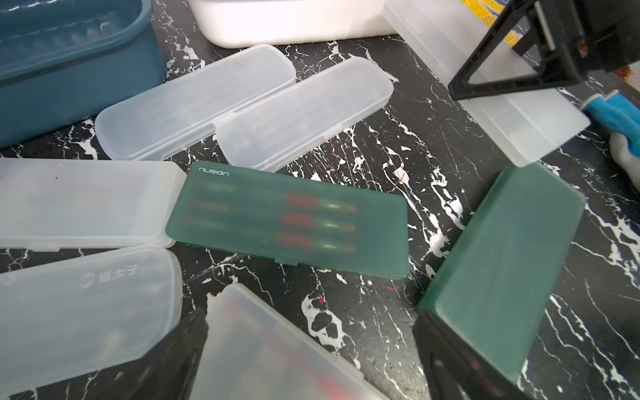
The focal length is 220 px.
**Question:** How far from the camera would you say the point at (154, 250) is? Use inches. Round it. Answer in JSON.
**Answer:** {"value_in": 7}

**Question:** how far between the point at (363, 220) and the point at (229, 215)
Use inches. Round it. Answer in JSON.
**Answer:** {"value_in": 4}

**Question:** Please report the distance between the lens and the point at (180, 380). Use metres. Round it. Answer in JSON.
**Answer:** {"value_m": 0.08}

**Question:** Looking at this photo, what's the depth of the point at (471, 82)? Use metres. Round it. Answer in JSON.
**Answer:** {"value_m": 0.18}

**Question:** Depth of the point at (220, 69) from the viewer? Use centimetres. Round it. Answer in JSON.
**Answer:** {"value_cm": 27}

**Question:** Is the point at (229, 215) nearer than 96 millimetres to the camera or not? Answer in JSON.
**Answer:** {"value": false}

